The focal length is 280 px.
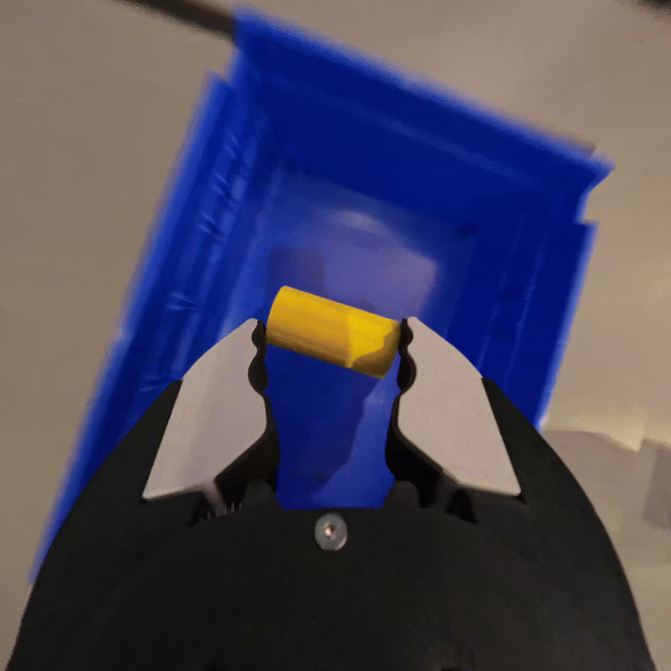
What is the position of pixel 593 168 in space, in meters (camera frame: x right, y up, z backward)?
(0.141, 0.091, -0.154)

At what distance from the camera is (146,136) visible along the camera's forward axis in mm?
225

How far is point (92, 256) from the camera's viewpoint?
22.0 cm

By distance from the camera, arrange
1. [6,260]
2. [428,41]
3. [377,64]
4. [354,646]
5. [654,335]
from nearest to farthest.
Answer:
[354,646] < [377,64] < [6,260] < [428,41] < [654,335]

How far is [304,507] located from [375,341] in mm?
183

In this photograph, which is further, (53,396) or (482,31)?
(482,31)

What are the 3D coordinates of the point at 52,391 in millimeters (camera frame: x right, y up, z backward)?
(-218, -43, -217)

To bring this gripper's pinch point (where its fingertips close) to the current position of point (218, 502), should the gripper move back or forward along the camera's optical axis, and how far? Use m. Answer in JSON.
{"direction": "back", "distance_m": 0.081}

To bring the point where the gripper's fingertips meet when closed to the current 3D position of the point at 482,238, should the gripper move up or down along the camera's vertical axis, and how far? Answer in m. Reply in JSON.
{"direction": "up", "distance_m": 0.076}

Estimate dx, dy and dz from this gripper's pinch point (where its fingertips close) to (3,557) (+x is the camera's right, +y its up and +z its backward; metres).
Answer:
(-0.250, -0.175, -0.068)

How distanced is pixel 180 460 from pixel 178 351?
0.123 metres

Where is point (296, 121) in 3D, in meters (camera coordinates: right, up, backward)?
(-0.026, 0.142, -0.187)

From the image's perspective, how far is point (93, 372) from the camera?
220 millimetres

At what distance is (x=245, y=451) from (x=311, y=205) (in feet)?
0.711

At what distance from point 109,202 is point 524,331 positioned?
0.315 m

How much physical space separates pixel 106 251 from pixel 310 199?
0.167m

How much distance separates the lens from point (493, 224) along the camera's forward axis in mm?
227

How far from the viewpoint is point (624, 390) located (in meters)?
0.270

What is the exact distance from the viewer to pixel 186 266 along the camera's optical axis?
15.4 cm

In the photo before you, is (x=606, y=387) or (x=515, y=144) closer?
(x=515, y=144)

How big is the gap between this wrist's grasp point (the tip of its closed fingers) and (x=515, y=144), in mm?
142

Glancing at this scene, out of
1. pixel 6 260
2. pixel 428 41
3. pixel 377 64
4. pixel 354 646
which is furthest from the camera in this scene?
pixel 428 41

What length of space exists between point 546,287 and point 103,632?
8.54 inches

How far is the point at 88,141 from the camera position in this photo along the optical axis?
220 mm

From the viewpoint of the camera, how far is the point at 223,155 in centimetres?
15.5

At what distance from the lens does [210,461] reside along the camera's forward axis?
66 mm

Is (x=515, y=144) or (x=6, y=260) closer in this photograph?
(x=515, y=144)
